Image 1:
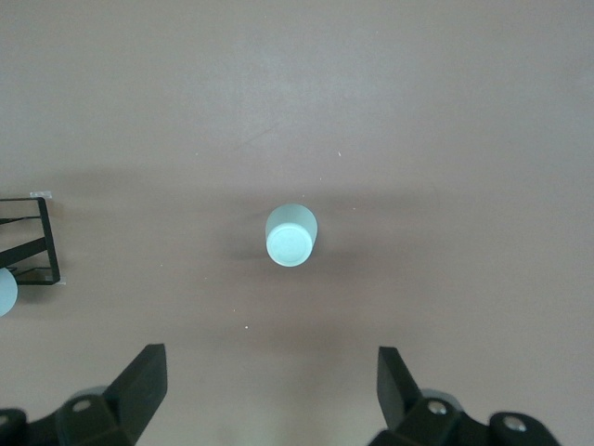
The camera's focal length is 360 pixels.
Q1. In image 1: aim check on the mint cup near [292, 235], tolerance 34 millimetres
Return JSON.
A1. {"answer": true}

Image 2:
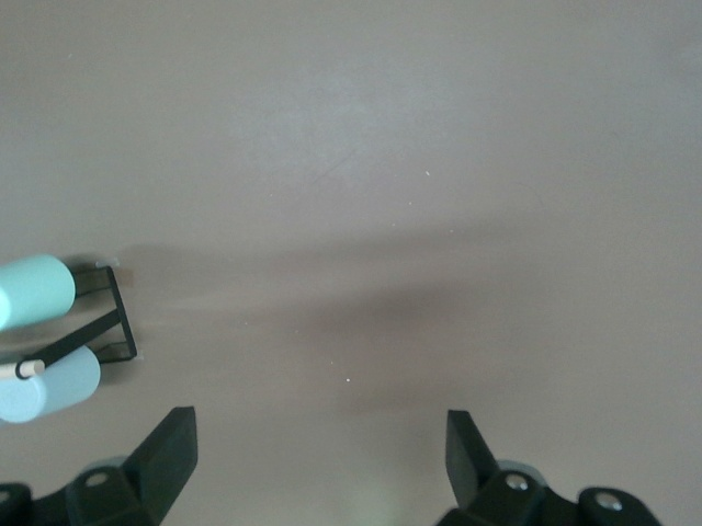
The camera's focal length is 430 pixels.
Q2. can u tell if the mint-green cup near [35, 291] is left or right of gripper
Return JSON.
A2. {"answer": "left"}

